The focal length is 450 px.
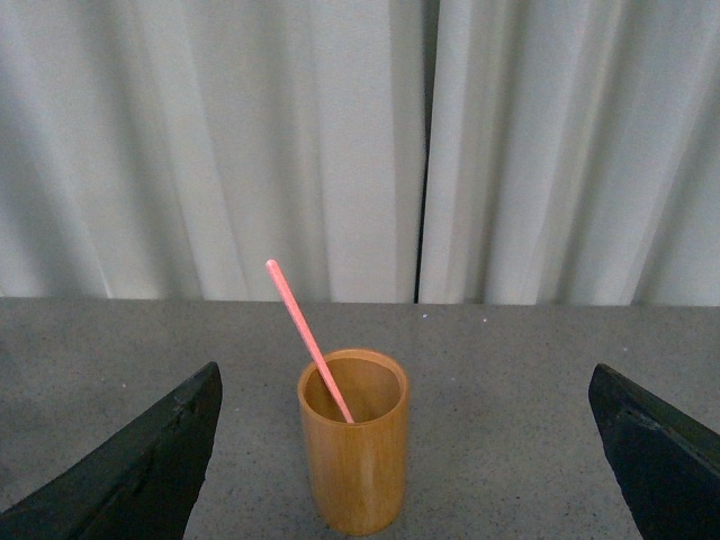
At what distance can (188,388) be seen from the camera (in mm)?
88

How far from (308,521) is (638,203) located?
51.7cm

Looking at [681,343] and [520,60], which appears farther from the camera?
[681,343]

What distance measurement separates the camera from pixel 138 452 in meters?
0.071

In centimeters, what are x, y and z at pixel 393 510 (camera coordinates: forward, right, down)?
(35.1, 2.5, 18.5)

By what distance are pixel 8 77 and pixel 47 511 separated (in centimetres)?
65.7

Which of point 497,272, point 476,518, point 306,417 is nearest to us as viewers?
point 306,417

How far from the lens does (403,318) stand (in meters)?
0.606

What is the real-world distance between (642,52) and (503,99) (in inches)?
5.90

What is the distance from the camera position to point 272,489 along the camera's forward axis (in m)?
0.387

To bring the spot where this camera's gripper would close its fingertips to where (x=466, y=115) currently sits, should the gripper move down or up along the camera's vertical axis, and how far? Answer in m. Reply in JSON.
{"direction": "up", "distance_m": 0.201}

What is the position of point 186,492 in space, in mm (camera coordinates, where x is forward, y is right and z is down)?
(85, -33, 41)

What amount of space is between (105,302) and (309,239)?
0.316 meters

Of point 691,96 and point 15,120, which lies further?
point 15,120

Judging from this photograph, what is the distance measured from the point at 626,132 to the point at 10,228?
82.0 centimetres

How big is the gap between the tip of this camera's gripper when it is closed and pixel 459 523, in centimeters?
32.2

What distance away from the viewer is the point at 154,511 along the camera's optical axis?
74 millimetres

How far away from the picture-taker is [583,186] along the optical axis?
0.585 metres

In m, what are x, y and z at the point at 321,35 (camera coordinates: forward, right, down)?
(0.473, -0.042, -0.255)

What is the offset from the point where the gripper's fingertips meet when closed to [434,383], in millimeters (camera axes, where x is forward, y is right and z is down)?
(400, 74, 97)

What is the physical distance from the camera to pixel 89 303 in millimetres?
650

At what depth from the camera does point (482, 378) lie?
505 millimetres

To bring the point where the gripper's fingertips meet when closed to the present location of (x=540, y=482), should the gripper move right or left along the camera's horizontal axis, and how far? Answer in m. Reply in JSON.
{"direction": "right", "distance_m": 0.150}

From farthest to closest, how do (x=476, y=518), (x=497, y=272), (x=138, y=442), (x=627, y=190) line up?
(x=497, y=272) > (x=627, y=190) > (x=476, y=518) > (x=138, y=442)

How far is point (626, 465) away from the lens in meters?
0.087

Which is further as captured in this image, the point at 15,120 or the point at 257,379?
the point at 15,120

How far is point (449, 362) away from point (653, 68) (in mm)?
395
